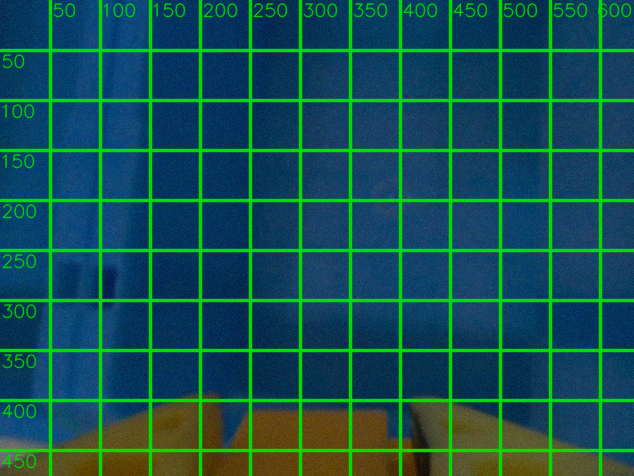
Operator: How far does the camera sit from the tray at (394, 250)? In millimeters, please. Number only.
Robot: 237
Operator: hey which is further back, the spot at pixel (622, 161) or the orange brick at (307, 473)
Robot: spot at pixel (622, 161)
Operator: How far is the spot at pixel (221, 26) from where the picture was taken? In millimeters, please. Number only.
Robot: 195
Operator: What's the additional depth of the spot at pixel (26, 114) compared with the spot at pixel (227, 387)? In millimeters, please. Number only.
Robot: 43
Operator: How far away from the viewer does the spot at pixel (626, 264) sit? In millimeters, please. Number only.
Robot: 150
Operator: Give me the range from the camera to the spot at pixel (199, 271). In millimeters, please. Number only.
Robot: 190
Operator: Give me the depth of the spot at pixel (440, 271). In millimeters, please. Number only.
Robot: 233
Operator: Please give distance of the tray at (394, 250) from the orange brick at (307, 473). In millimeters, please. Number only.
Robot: 168
